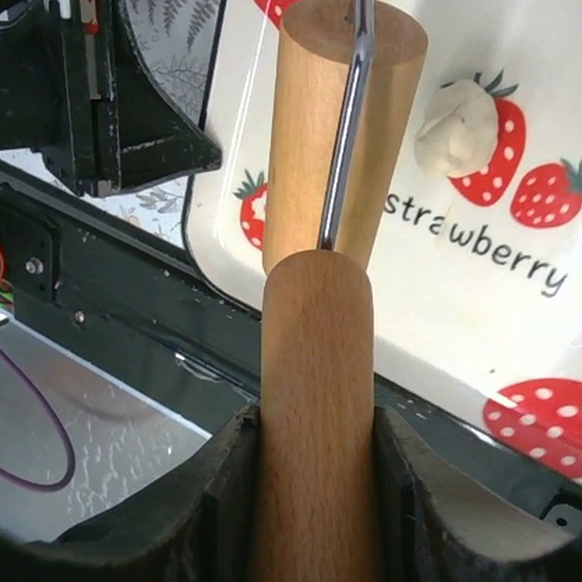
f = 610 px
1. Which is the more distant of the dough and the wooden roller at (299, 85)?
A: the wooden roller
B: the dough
B
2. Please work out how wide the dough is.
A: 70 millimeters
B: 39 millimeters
B
